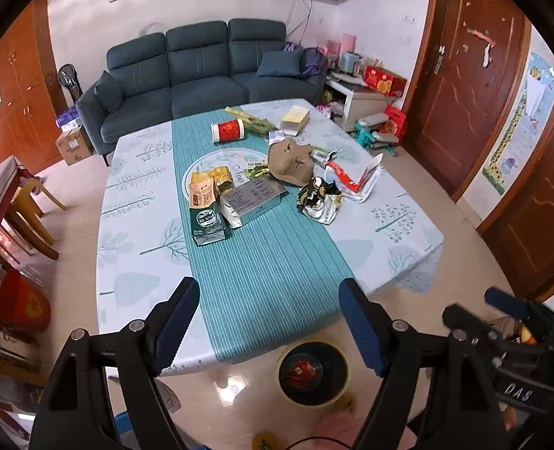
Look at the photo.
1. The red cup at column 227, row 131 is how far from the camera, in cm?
55.5 centimeters.
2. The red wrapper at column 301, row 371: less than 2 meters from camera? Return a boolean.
True
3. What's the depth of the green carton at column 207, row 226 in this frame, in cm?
37.6 centimeters.
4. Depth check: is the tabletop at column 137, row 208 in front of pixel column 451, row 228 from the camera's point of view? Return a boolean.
True
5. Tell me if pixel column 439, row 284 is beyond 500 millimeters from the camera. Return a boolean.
True
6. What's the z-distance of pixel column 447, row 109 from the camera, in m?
1.626 meters.
